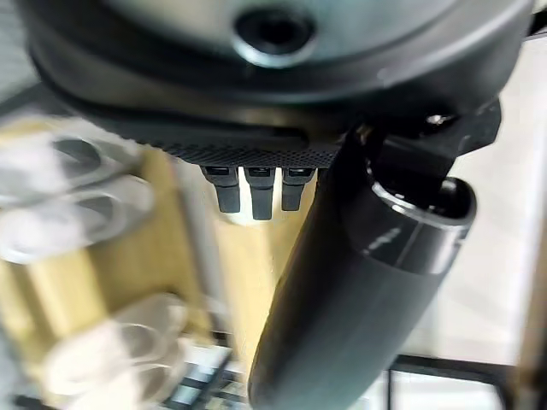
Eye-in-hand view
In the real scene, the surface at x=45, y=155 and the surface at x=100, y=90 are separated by 0.455 m, point to point.
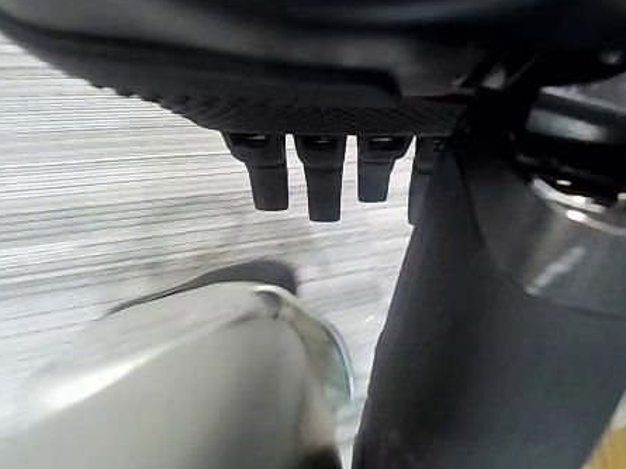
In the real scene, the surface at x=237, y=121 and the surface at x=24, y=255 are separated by 0.512 m, point to point.
